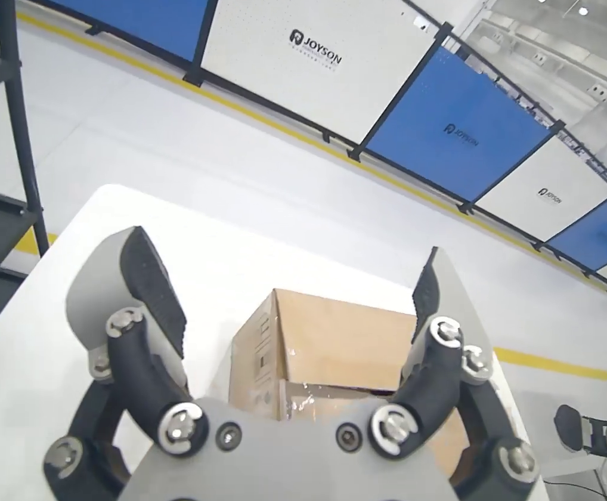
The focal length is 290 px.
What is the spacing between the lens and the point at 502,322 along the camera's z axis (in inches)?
83.93

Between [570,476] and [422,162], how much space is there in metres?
2.452

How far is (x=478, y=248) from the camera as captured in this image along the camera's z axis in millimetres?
2726

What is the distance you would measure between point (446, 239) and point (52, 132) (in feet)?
9.082

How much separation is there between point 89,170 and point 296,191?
3.723 ft

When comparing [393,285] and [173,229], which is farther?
[393,285]

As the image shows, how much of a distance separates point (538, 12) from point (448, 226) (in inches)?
152.66

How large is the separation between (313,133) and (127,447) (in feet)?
8.342

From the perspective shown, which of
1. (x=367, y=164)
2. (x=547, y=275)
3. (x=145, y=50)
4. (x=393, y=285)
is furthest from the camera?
(x=547, y=275)

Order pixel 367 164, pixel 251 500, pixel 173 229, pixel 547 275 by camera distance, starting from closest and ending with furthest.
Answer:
pixel 251 500 → pixel 173 229 → pixel 367 164 → pixel 547 275

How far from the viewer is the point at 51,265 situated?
37.5 cm

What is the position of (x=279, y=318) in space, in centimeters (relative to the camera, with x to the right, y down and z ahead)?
(-2.5, 7.4, 31.2)

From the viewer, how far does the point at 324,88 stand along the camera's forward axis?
2.161 m

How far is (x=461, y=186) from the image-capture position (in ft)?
9.540

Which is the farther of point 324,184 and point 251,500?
point 324,184

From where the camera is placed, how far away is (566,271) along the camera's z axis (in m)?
3.691

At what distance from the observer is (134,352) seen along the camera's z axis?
6.8 cm

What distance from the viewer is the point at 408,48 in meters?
1.951

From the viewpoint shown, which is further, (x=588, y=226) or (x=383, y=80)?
(x=588, y=226)

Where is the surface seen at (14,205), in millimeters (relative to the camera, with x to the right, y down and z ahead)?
(-636, -97, 564)

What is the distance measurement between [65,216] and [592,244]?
519.7cm

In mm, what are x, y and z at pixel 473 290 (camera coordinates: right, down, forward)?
(1276, 304, 2192)

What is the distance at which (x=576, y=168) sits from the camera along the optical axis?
270.5cm
